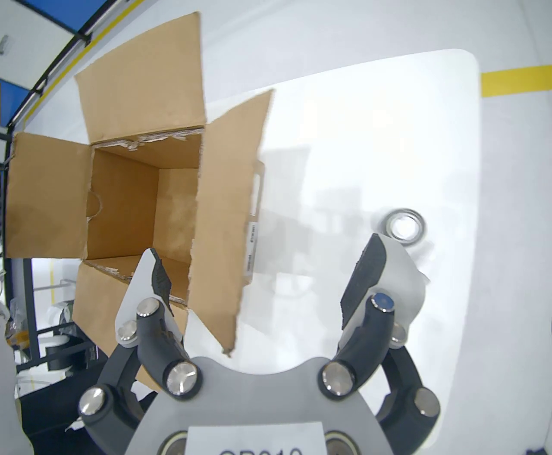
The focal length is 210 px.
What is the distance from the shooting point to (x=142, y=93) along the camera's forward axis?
0.291 metres

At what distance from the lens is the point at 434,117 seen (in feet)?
0.914

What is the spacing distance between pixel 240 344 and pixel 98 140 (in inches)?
18.29

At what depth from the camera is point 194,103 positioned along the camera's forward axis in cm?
25.4

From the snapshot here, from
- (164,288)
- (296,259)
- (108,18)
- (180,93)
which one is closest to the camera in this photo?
(164,288)

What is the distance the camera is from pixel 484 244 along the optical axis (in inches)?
24.29

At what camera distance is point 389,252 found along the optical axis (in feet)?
0.285

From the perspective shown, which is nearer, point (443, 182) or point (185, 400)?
point (185, 400)

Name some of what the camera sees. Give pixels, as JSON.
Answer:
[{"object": "small ring", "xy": [405, 226]}]

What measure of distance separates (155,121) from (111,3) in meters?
2.720

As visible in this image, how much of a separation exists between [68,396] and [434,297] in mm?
1105

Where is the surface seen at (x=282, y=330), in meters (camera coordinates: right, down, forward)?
(0.026, 0.190, 0.371)

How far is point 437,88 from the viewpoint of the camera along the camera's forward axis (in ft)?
0.915

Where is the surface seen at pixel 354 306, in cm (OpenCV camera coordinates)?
(3.6, 3.4, 8.6)

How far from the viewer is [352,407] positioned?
5.1 cm

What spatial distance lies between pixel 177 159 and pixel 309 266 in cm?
32.7

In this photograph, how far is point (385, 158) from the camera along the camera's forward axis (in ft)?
1.004

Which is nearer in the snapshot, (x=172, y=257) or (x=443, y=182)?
(x=443, y=182)
